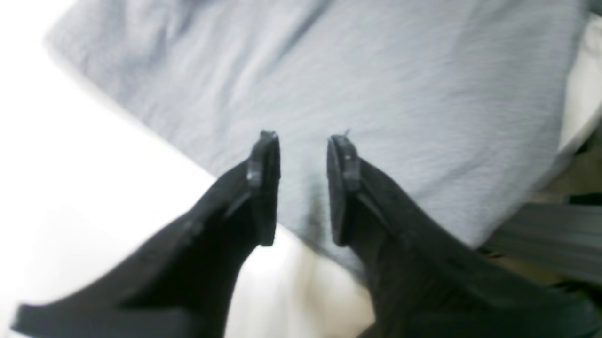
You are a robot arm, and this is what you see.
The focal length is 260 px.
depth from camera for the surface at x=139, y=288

4.9 cm

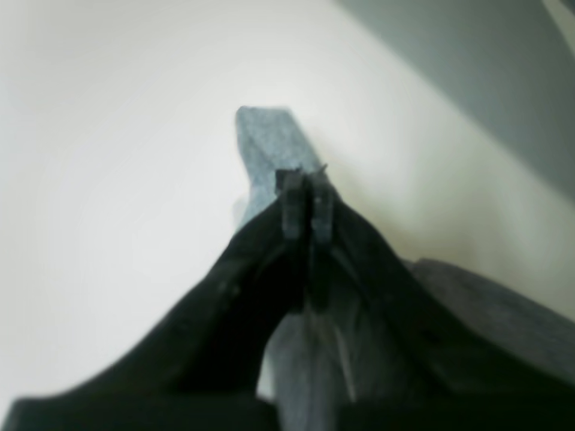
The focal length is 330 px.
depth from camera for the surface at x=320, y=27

25.1 cm

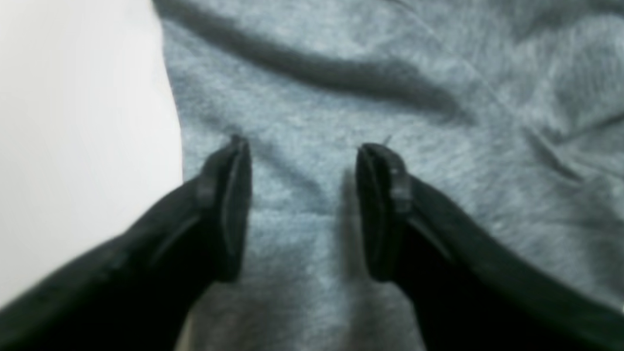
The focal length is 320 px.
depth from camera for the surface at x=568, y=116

14.2 cm

